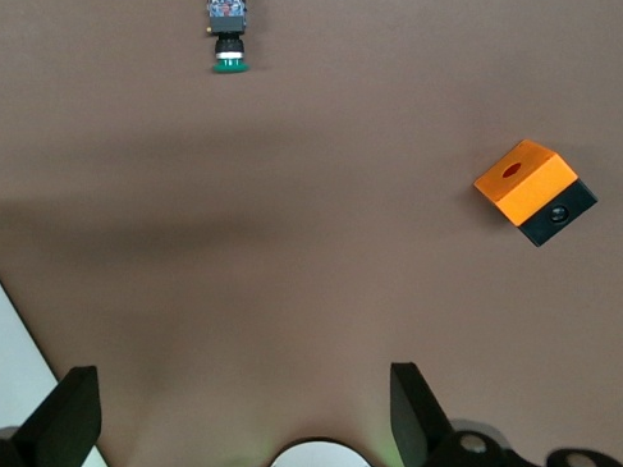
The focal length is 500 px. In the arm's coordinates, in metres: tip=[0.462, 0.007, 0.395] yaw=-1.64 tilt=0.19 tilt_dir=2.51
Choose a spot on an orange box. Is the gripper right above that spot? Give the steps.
Orange box: at (531, 191)
Spot straight below the gripper: (300, 148)
Gap right in the picture ≈ 0.222 m
Gap up in the picture ≈ -0.027 m
Picture right, in the arm's axes = (cos(yaw), sin(yaw)) = (cos(-1.64), sin(-1.64)) = (-0.069, -0.998)
Picture up, in the arm's axes = (-sin(yaw), cos(yaw)) = (0.998, -0.069)
Move = gap right × picture right + gap up × picture up = 0.222 × (-0.069, -0.998) + (-0.027) × (0.998, -0.069) = (-0.042, -0.220) m
New position = tip + move = (0.462, 0.007) + (-0.042, -0.220) = (0.420, -0.213) m
Distance to move = √((-0.042)² + (-0.220)²) = 0.224 m
Lined up (within 0.02 m)? 0.224 ≥ 0.02, so no
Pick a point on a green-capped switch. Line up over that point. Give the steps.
Green-capped switch: at (228, 27)
Spot straight below the gripper: (300, 148)
Gap right in the picture ≈ -0.070 m
Gap up in the picture ≈ 0.126 m
Picture right, in the arm's axes = (cos(yaw), sin(yaw)) = (cos(-1.64), sin(-1.64)) = (-0.069, -0.998)
Picture up, in the arm's axes = (-sin(yaw), cos(yaw)) = (0.998, -0.069)
Move = gap right × picture right + gap up × picture up = -0.070 × (-0.069, -0.998) + 0.126 × (0.998, -0.069) = (0.131, 0.061) m
New position = tip + move = (0.462, 0.007) + (0.131, 0.061) = (0.593, 0.068) m
Distance to move = √(0.131² + 0.061²) = 0.145 m
Lined up to begin with (within 0.02 m)? 0.145 ≥ 0.02, so no
